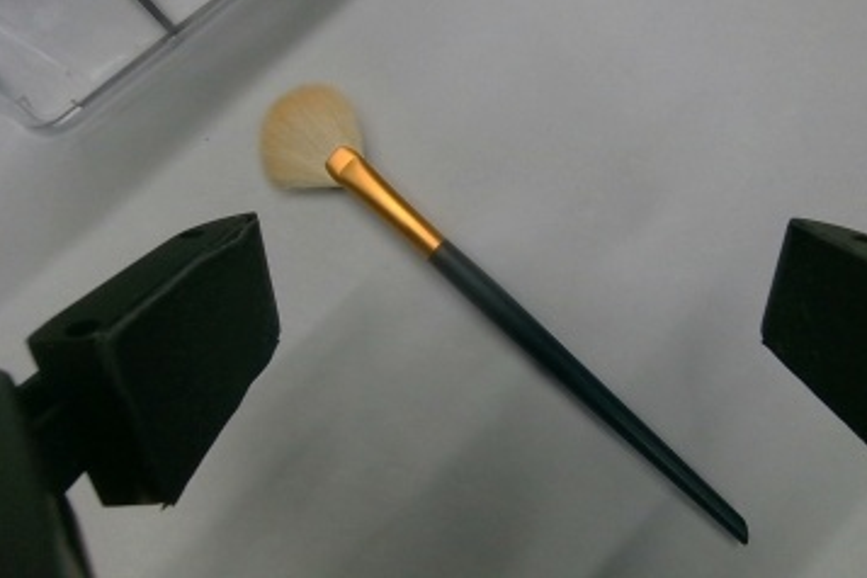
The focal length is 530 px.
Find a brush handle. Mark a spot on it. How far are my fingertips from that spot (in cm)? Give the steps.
Where the fingertips would meet: at (513, 263), depth ≈ 10.8 cm
Brush handle: at (452, 263), depth ≈ 13.7 cm
Ahead = object depth − fingertip depth = 13.7 − 10.8 = 2.9 cm
Right of the fingertips ≈ -1.5 cm
Down from the fingertips ≈ -0.1 cm
Distance = √(ahead² + right² + down²) = √(2.9² + (-1.5)² + (-0.1)²) = 3.3 cm
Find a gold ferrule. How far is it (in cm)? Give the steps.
Location: (348, 168)
Edges: (334, 154), (433, 251)
Size in pixels = √((433 − 334)² + (251 − 154)²) = 139 px
Real size ≈ 3.6 cm
Depth = focal length × real size ÷ size in pixels = 530 × 3.6 ÷ 139 = 13.7 cm
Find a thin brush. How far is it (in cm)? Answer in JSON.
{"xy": [314, 159], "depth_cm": 13.8}
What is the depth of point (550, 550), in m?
0.135
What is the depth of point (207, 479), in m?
0.130
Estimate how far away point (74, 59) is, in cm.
13.1
